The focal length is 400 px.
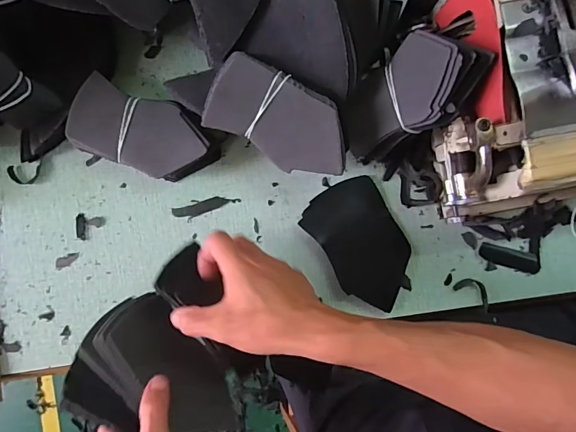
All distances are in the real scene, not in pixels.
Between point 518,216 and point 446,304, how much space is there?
0.436ft

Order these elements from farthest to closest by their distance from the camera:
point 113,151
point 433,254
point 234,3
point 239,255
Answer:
1. point 433,254
2. point 113,151
3. point 234,3
4. point 239,255

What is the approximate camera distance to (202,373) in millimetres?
390

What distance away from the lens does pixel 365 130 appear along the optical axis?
0.421 m

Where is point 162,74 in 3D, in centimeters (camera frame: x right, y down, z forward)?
(-14.4, -16.3, 46.0)

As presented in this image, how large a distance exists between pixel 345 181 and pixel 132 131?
9.35 inches

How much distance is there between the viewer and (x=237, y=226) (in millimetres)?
458

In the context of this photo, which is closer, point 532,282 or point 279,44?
point 279,44

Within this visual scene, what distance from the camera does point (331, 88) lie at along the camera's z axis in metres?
0.393

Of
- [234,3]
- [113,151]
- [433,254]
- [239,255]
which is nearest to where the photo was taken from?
[239,255]

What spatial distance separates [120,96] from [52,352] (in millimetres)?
288

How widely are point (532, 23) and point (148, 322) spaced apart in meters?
0.424

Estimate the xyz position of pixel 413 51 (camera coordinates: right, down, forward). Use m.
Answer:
(0.115, -0.152, 0.368)

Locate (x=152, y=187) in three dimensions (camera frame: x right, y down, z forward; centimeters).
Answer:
(-15.3, -3.3, 45.3)

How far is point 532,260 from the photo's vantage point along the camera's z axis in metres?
0.459

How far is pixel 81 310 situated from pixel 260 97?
0.305m

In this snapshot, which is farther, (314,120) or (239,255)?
(314,120)

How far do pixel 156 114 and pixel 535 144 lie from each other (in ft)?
1.160

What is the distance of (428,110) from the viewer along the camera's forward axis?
366mm

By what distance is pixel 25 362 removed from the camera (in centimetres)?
43.6

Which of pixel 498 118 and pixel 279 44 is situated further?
pixel 279 44

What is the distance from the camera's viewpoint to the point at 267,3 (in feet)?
1.245

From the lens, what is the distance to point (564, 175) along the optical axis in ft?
1.098
